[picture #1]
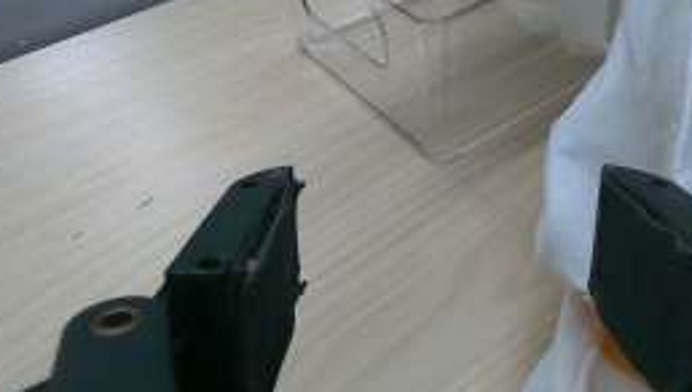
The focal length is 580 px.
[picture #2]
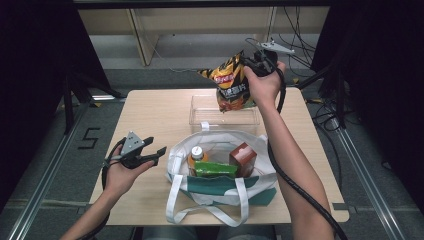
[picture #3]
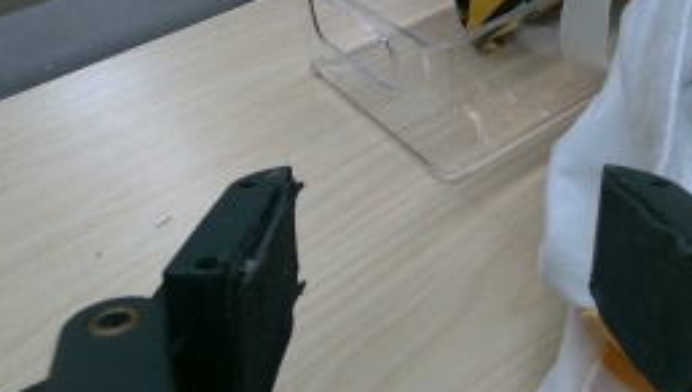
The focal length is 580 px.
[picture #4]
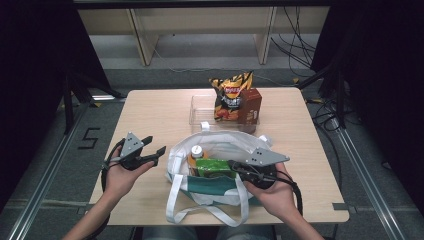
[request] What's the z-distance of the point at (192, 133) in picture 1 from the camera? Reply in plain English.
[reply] Close to 325 millimetres.
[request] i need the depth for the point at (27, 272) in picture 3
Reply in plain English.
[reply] The point at (27, 272) in picture 3 sits about 293 millimetres away.
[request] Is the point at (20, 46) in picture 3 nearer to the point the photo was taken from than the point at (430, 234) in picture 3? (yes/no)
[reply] No.
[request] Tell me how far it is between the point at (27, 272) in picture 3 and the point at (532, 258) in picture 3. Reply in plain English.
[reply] It comes to 235 millimetres.
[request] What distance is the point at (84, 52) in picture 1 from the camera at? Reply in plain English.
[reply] That's 404 millimetres.
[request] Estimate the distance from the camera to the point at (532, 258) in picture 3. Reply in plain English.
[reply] The point at (532, 258) in picture 3 sits about 247 millimetres away.
